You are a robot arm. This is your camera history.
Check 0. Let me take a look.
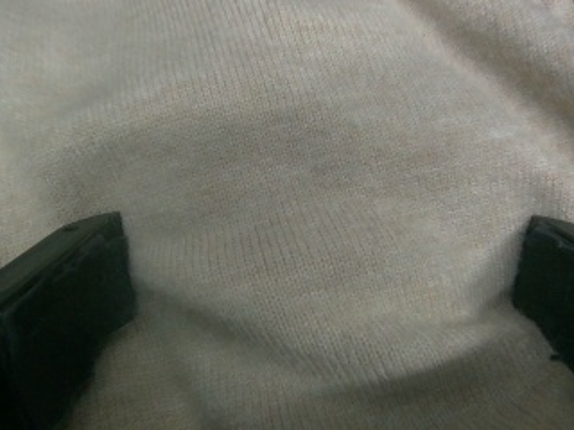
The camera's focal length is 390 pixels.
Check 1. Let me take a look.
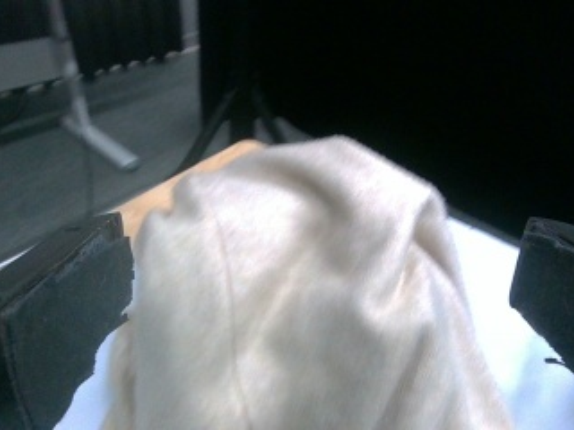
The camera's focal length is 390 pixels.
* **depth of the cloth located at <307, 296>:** 18.2 cm
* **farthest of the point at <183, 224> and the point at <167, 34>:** The point at <167, 34>
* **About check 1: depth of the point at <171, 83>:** 211.6 cm
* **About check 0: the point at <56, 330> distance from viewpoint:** 6.5 cm
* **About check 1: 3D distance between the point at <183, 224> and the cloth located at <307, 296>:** 7.3 cm
